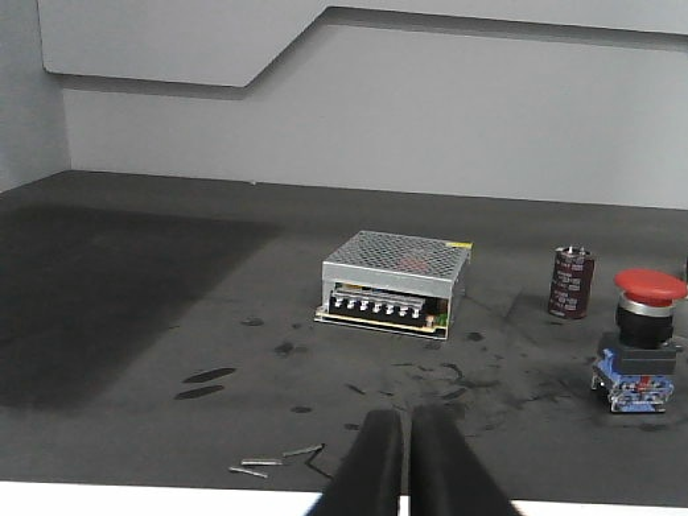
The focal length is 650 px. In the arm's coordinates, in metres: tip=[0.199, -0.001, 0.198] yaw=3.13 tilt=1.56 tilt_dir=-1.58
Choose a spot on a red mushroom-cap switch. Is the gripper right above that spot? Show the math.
Red mushroom-cap switch: pixel (647, 287)
Where the gripper would land: below the image
Offset right in the image ≈ 0.136 m
Offset up in the image ≈ 0.227 m
Image right, in the arm's axes = (cos(yaw), sin(yaw)) = (cos(3.13), sin(3.13)) = (-1.000, 0.012)
Image up, in the arm's axes = (-sin(yaw), cos(yaw)) = (-0.012, -1.000)
Move = offset right × image right + offset up × image up = 0.136 × (-1.000, 0.012) + 0.227 × (-0.012, -1.000) = (-0.139, -0.225) m
New position = tip + move = (0.199, -0.001) + (-0.139, -0.225) = (0.060, -0.226) m
Distance to move = √((-0.139)² + (-0.225)²) = 0.264 m
Lined up (within 0.02 m)? 0.264 ≥ 0.02, so no
